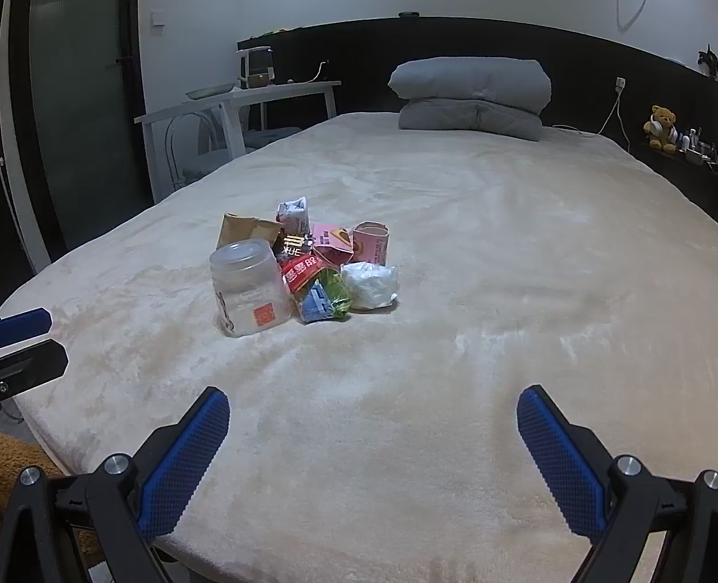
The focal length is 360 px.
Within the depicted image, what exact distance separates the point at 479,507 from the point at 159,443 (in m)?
0.193

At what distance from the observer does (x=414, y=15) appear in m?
1.478

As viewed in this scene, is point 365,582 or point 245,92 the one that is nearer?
point 365,582

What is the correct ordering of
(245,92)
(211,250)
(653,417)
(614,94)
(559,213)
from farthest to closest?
(614,94), (245,92), (559,213), (211,250), (653,417)

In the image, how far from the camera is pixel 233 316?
312 millimetres

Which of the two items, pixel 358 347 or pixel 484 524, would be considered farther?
pixel 358 347

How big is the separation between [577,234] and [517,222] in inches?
3.88

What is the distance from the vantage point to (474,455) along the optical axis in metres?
0.210

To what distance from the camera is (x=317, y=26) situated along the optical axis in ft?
5.411

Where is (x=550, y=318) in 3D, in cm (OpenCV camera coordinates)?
(18.9, 2.6, 31.4)

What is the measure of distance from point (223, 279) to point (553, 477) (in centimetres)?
28.8

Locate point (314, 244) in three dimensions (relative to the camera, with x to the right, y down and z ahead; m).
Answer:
(-0.047, -0.050, 0.370)

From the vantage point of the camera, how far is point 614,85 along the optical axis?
127.5cm

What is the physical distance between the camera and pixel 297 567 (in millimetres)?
173

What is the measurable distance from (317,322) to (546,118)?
1.838m

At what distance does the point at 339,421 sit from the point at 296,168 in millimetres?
726

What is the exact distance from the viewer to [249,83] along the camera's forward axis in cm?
137.7

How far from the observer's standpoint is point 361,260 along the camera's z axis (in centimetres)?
37.3

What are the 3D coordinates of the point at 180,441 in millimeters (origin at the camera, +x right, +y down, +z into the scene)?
(-49, 40, 81)

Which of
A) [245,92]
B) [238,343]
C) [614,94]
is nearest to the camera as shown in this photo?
[238,343]

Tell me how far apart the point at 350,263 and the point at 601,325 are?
27.4cm

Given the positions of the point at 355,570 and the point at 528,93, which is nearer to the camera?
the point at 355,570

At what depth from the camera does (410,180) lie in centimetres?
70.0
